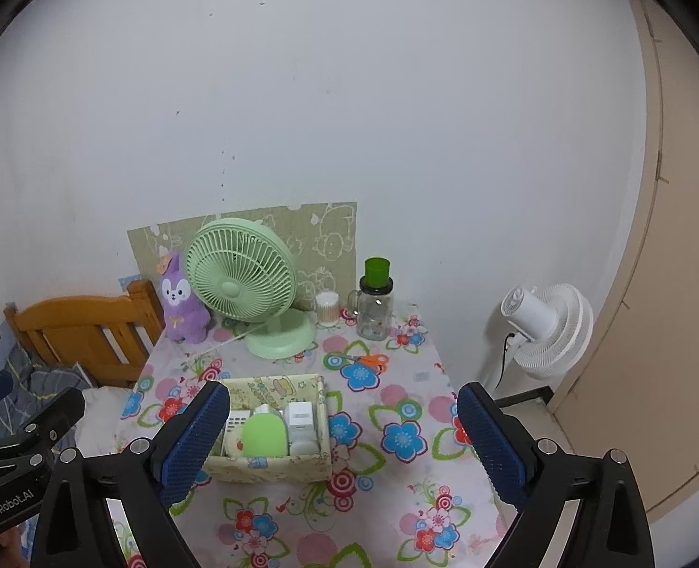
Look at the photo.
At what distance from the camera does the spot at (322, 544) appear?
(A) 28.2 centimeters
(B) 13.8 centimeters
A
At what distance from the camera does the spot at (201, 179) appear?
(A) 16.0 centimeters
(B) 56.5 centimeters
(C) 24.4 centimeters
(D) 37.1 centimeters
B
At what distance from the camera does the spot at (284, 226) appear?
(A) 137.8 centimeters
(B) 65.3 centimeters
B
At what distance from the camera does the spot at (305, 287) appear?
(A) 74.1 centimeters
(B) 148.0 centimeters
A
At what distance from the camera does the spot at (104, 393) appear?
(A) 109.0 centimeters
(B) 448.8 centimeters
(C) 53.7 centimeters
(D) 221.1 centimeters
C
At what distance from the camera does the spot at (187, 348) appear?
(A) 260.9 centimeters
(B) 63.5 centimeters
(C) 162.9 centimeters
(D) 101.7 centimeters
B
